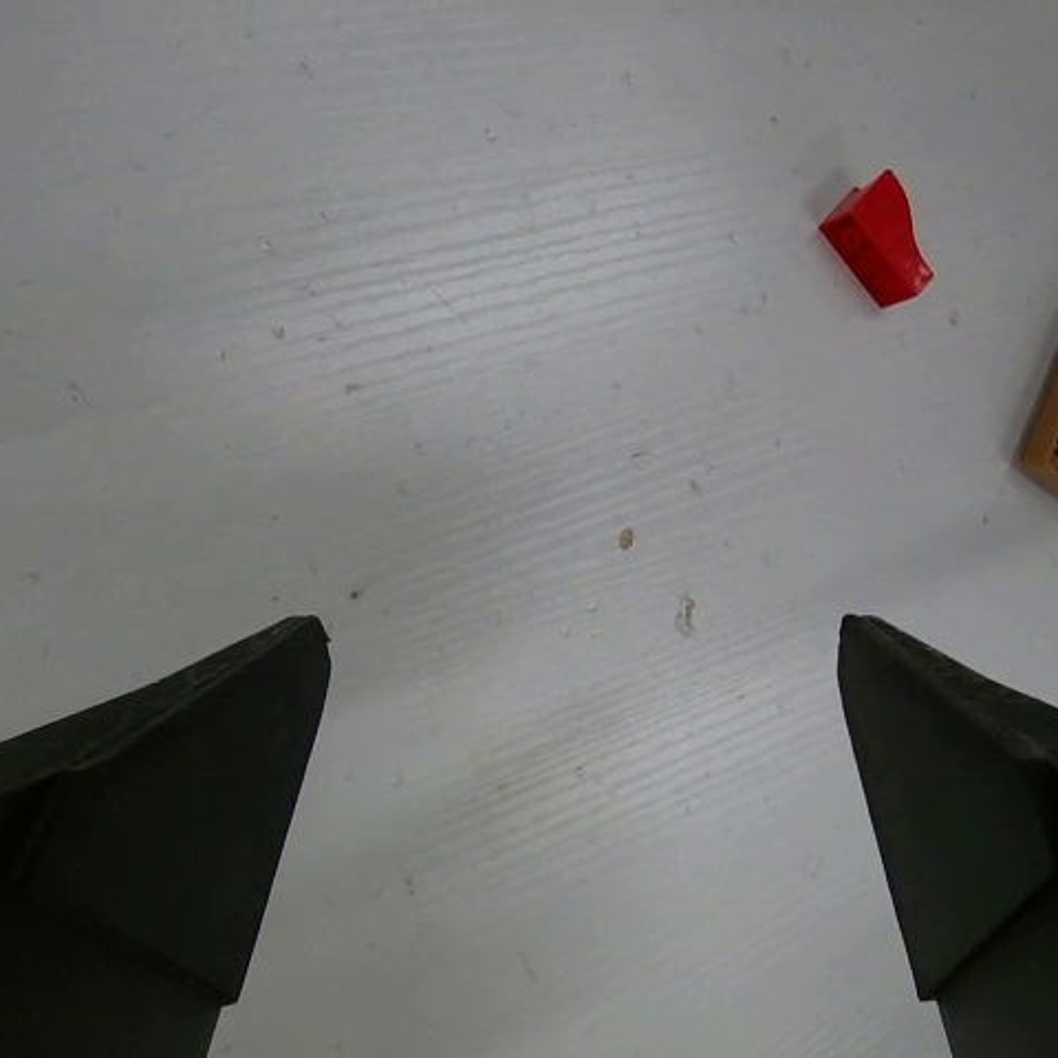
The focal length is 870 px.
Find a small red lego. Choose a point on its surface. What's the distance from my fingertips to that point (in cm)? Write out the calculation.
Where the fingertips would meet: pixel (576, 635), depth ≈ 14.9 cm
Small red lego: pixel (865, 230), depth ≈ 23.8 cm
Forward = object depth - fingertip depth = 23.8 - 14.9 = 8.9 cm
Right of the fingertips ≈ 7.6 cm
Down from the fingertips ≈ -10.2 cm
Straight-line distance = sqrt(forward^2 + right^2 + down^2) = sqrt(8.9^2 + 7.6^2 + (-10.2)^2) = 15.5 cm
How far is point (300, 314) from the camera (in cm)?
19.9
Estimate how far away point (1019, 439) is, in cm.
27.8
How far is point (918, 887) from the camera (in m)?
0.114
